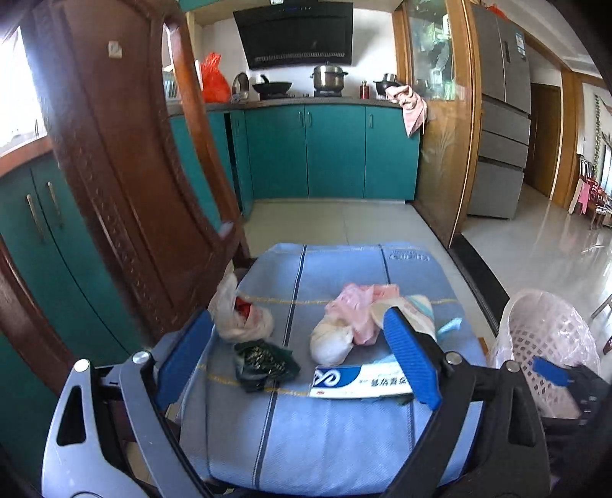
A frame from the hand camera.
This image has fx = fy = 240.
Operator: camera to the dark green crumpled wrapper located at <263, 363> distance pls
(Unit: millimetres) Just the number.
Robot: 237
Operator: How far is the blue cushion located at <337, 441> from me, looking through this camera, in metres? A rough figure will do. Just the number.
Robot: 0.18
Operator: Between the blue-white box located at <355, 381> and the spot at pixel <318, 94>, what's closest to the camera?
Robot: blue-white box located at <355, 381>
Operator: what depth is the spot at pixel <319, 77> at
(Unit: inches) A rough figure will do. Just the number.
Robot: 56
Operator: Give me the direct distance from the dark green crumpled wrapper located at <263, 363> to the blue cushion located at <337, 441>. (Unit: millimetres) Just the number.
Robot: 123
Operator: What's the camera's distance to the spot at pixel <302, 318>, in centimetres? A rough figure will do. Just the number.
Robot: 34
